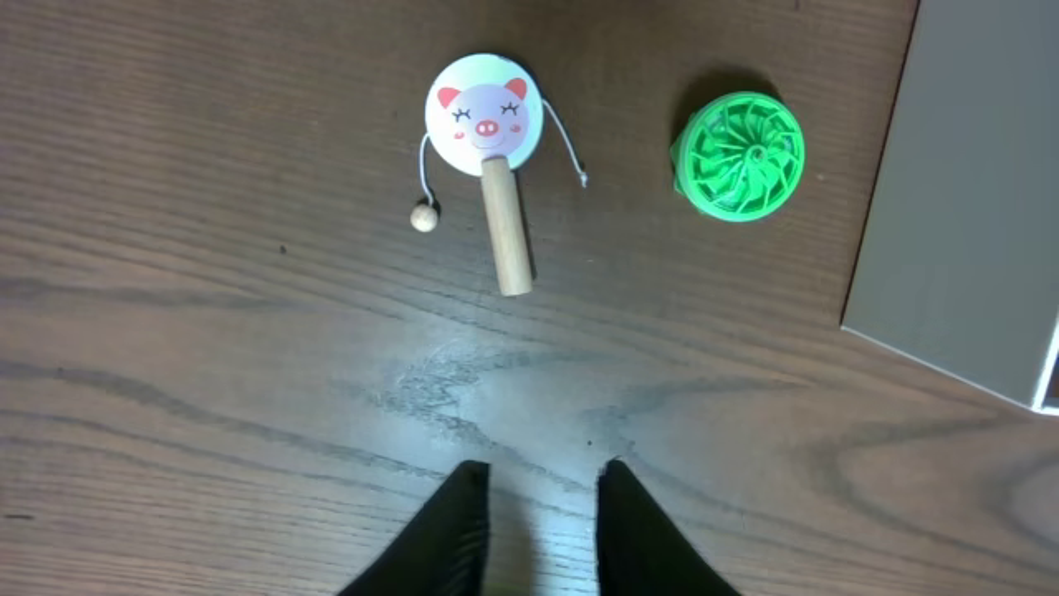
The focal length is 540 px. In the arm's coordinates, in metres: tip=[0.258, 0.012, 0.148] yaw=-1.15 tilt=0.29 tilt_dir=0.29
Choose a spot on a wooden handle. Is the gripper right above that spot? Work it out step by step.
Wooden handle: pixel (498, 176)
Spot straight below the gripper: (518, 311)
Offset right in the image ≈ -0.010 m
Offset up in the image ≈ 0.061 m
Image right, in the arm's axes = (cos(yaw), sin(yaw)) = (cos(-1.15), sin(-1.15)) = (0.408, -0.913)
Image up, in the arm's axes = (-sin(yaw), cos(yaw)) = (0.913, 0.408)
Move = offset right × image right + offset up × image up = -0.010 × (0.408, -0.913) + 0.061 × (0.913, 0.408) = (0.052, 0.034) m
New position = tip + move = (0.258, 0.012) + (0.052, 0.034) = (0.310, 0.046) m
Length of the move = √(0.052² + 0.034²) = 0.062 m
Lined up (within 0.02 m)? 0.062 ≥ 0.02, so no
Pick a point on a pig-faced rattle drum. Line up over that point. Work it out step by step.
Pig-faced rattle drum: pixel (487, 105)
Spot straight below the gripper: (518, 311)
Offset right in the image ≈ -0.014 m
Offset up in the image ≈ 0.091 m
Image right, in the arm's axes = (cos(yaw), sin(yaw)) = (cos(-1.15), sin(-1.15)) = (0.408, -0.913)
Image up, in the arm's axes = (-sin(yaw), cos(yaw)) = (0.913, 0.408)
Move = offset right × image right + offset up × image up = -0.014 × (0.408, -0.913) + 0.091 × (0.913, 0.408) = (0.077, 0.050) m
New position = tip + move = (0.258, 0.012) + (0.077, 0.050) = (0.335, 0.062) m
Length of the move = √(0.077² + 0.050²) = 0.092 m
Lined up to begin with (within 0.02 m)? 0.092 ≥ 0.02, so no
